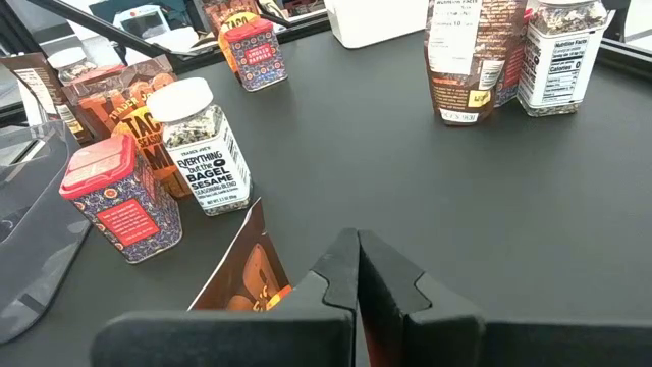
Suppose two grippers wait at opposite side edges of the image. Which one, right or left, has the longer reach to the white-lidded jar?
Right.

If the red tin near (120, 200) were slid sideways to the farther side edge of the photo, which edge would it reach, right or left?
Right.

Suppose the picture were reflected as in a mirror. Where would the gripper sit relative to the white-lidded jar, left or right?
Left.

